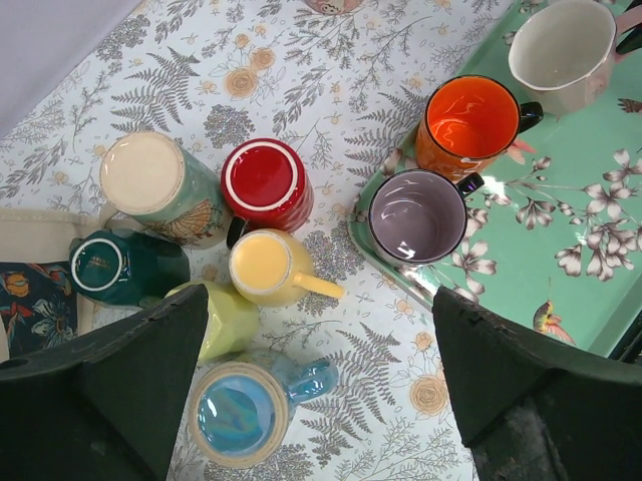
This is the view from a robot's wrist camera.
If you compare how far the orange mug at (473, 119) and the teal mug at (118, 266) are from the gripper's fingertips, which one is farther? orange mug
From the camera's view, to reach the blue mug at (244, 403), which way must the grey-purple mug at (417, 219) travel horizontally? left
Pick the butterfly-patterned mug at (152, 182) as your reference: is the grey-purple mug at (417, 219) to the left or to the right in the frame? right
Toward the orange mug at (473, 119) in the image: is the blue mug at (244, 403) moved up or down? up
